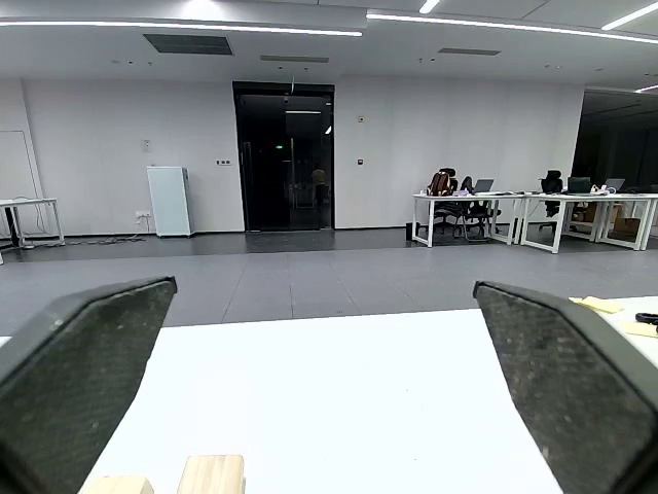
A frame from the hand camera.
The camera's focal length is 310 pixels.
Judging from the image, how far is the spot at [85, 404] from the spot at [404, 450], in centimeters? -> Roughly 22.5 centimeters in a straight line.
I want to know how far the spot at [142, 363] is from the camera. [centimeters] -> Around 8.2 centimeters.
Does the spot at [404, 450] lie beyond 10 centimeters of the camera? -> Yes
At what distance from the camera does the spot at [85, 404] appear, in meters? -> 0.062 meters.
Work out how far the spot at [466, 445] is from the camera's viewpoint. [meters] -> 0.234 meters.
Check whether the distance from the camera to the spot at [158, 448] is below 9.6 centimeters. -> No
